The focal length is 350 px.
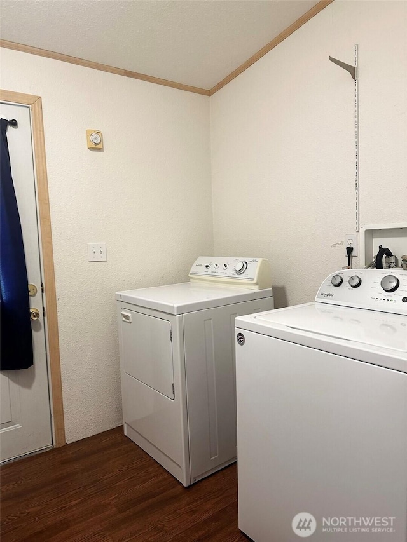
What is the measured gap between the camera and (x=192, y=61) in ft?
7.31

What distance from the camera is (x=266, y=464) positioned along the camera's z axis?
1.26 m

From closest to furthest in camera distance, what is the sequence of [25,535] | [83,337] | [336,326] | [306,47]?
[336,326]
[25,535]
[306,47]
[83,337]

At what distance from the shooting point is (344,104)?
5.64 feet

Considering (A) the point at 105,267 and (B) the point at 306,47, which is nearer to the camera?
(B) the point at 306,47

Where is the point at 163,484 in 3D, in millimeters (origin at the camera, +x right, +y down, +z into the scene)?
(-197, 1059, 1756)

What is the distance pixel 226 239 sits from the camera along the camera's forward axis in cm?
261

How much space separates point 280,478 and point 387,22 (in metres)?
1.87

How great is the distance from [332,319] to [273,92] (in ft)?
4.92

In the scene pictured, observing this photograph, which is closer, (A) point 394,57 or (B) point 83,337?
(A) point 394,57

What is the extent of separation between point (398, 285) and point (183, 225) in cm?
159

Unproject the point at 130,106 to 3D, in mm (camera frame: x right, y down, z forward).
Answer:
(-479, -1083, 2328)

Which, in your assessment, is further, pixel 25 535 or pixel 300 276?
pixel 300 276

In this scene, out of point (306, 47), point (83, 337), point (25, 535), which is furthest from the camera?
point (83, 337)

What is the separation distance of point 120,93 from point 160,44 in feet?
1.37

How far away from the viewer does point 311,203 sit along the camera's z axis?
1.93m

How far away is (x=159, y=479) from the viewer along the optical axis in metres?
1.80

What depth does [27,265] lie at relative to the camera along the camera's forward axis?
6.68 ft

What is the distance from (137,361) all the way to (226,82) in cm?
196

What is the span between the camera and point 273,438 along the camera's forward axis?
4.01 ft

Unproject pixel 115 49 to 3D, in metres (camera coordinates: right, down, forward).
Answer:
(-0.51, -1.28, 2.05)

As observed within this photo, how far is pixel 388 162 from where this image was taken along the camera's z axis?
1.56 metres

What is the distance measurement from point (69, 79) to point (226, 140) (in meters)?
1.07
